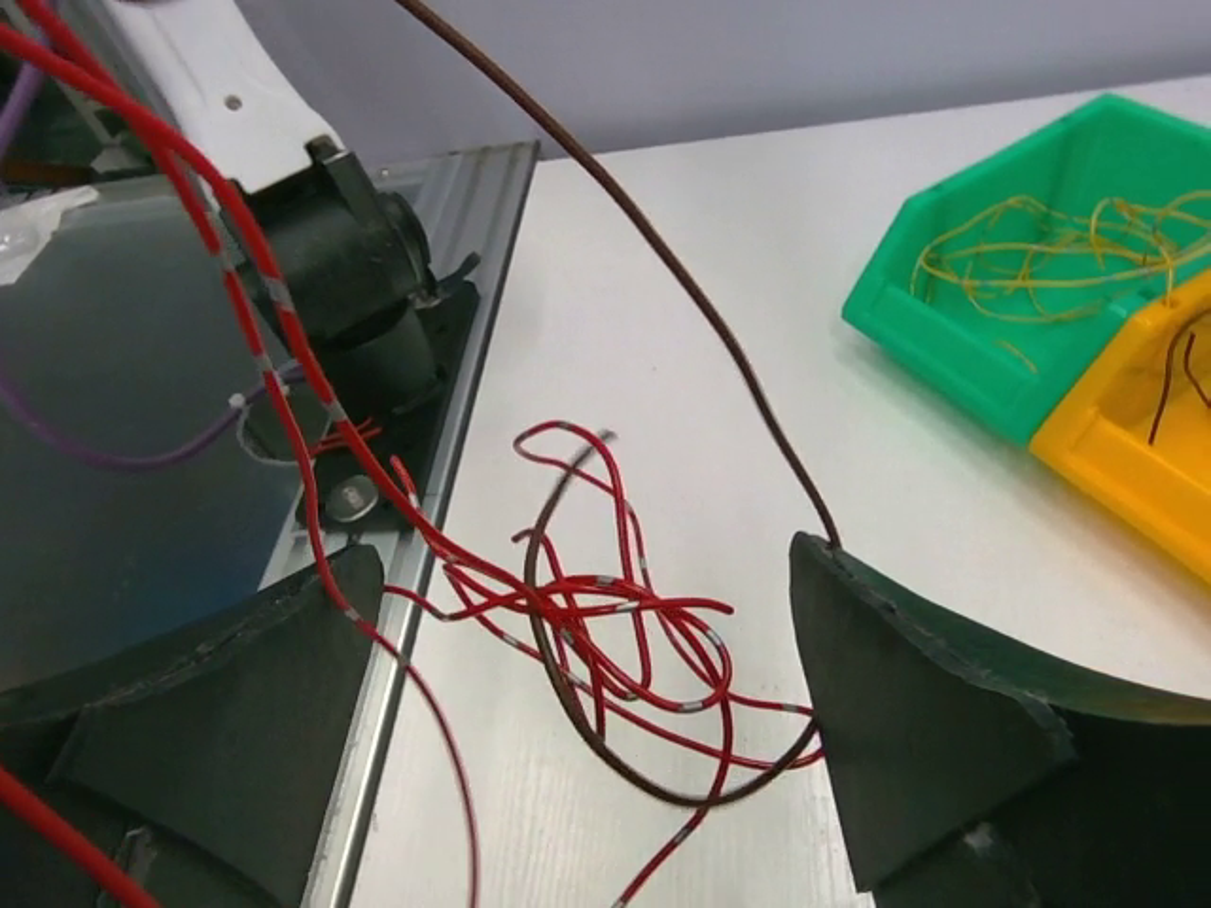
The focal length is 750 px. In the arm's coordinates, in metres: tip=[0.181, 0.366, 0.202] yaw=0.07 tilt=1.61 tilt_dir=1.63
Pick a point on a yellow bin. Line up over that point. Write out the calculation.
Yellow bin: at (1138, 462)
Going straight down, the gripper lands at: (664, 829)
Error right in the picture: about 0.201 m
Error up in the picture: about 0.111 m
Picture right, in the arm's axes = (cos(yaw), sin(yaw)) = (cos(0.07), sin(0.07)) = (0.998, 0.070)
Picture up, in the arm's axes = (-sin(yaw), cos(yaw)) = (-0.070, 0.998)
Move = error right * picture right + error up * picture up = 0.201 * (0.998, 0.070) + 0.111 * (-0.070, 0.998) = (0.193, 0.125) m
New position = tip + move = (0.181, 0.366) + (0.193, 0.125) = (0.374, 0.491) m
Length of the move = sqrt(0.193^2 + 0.125^2) = 0.230 m
Already lined up (within 0.02 m)? 0.230 >= 0.02, so no
